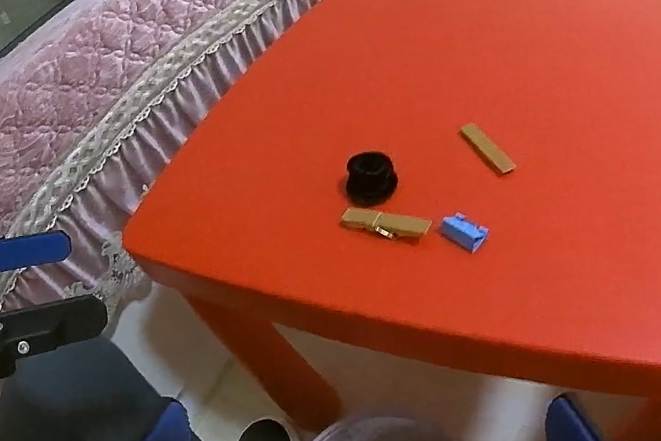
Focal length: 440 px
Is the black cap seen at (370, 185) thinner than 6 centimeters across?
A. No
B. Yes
B.
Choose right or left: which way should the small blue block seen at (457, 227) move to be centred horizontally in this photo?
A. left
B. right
A.
